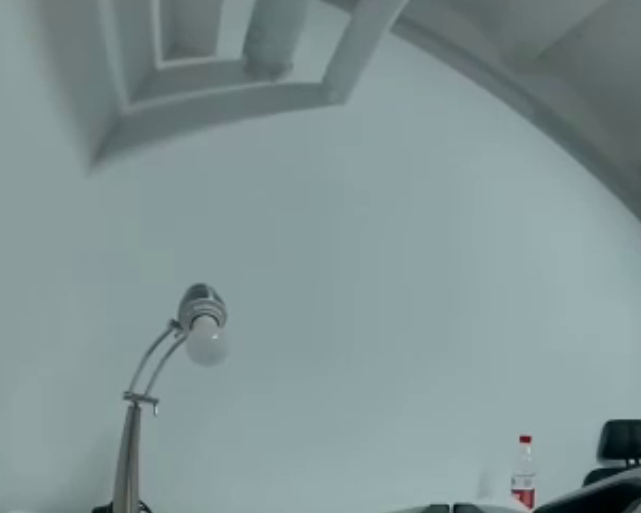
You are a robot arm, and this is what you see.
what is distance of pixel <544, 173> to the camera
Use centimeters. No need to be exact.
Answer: 122 centimeters
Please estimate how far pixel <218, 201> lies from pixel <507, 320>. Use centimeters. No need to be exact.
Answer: 86 centimeters
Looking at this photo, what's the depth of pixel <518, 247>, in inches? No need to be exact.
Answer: 39 inches
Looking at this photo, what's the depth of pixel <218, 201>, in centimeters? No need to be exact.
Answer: 80 centimeters
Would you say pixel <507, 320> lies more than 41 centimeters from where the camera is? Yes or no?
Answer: Yes
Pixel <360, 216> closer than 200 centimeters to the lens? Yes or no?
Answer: Yes
